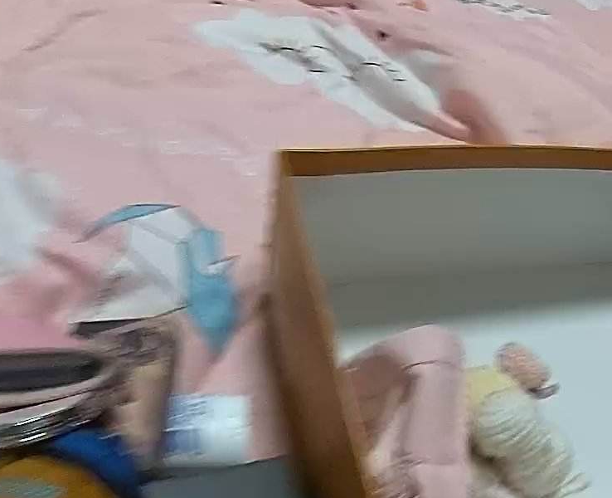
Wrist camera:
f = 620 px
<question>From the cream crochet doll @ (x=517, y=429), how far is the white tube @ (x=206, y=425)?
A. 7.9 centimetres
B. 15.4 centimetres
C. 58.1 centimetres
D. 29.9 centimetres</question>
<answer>B.</answer>
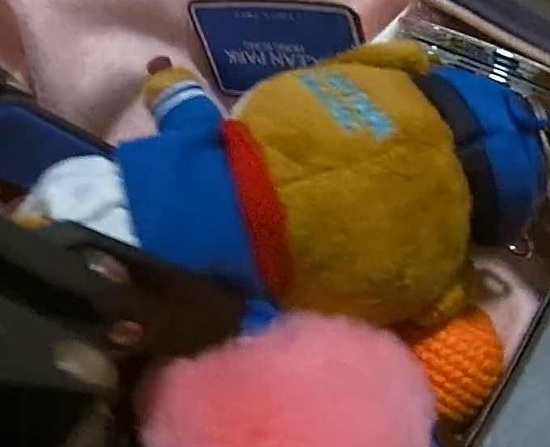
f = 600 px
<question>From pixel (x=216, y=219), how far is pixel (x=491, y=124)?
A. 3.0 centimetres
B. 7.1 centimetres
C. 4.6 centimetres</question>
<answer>B.</answer>
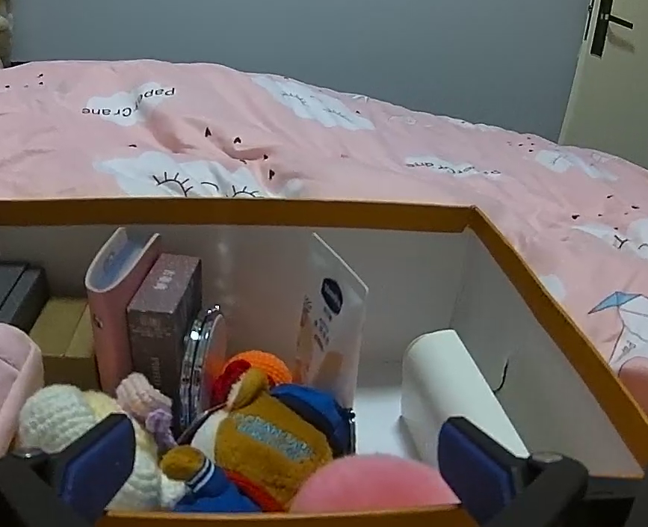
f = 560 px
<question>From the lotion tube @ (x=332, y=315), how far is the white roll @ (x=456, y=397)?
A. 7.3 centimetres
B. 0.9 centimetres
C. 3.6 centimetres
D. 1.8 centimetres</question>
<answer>A.</answer>
